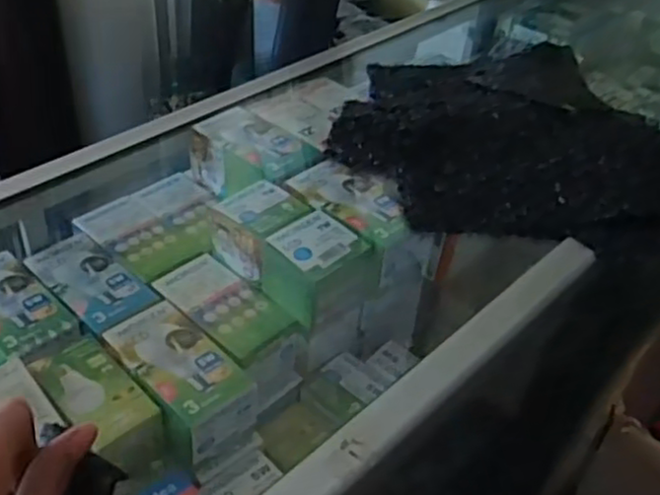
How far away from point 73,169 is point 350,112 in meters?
0.26

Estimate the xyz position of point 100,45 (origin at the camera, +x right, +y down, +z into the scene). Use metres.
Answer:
(-0.471, -0.414, 1.446)

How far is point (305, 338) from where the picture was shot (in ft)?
1.94

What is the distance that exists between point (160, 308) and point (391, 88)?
13.76 inches

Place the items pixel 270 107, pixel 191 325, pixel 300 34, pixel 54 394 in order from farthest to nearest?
1. pixel 300 34
2. pixel 270 107
3. pixel 191 325
4. pixel 54 394

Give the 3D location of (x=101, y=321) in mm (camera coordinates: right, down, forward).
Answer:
(-182, 59, 561)

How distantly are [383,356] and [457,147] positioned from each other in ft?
0.65

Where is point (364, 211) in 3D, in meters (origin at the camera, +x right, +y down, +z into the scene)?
(0.029, -0.030, 0.602)

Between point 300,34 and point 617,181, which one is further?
point 300,34

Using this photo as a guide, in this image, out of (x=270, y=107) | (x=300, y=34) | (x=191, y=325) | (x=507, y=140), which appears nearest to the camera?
(x=191, y=325)

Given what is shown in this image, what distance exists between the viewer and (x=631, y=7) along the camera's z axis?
3.913ft

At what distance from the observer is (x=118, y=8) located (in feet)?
4.76

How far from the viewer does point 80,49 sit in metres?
1.43

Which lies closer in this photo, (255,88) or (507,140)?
(507,140)

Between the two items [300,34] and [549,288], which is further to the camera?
[300,34]

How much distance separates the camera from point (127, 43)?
149.7cm

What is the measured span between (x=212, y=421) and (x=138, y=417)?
0.172ft

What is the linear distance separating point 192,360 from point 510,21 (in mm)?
847

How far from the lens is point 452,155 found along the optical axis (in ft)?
2.10

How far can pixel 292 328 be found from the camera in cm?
58.7

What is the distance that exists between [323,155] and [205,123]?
0.13 meters

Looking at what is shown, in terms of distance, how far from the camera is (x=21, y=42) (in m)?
1.26

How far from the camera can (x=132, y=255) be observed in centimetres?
63.3
